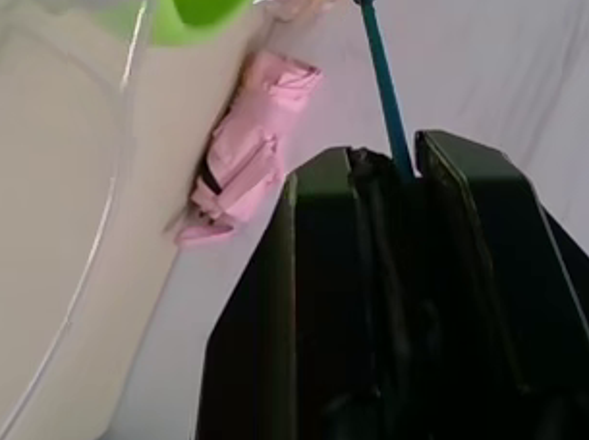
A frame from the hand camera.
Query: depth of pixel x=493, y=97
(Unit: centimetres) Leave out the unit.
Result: 65.9
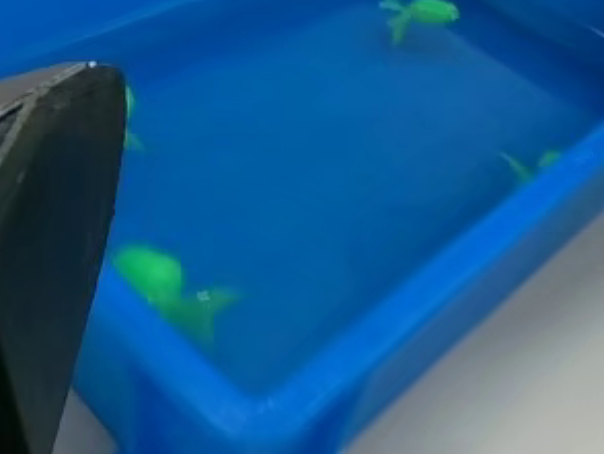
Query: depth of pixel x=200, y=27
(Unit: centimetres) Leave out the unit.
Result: 33.9
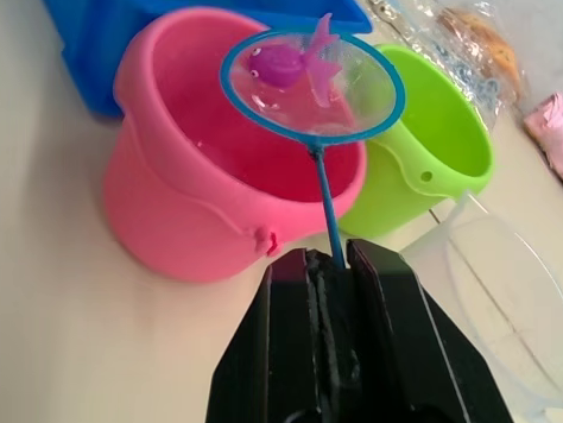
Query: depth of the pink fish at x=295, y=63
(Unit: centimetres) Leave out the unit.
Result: 18.6
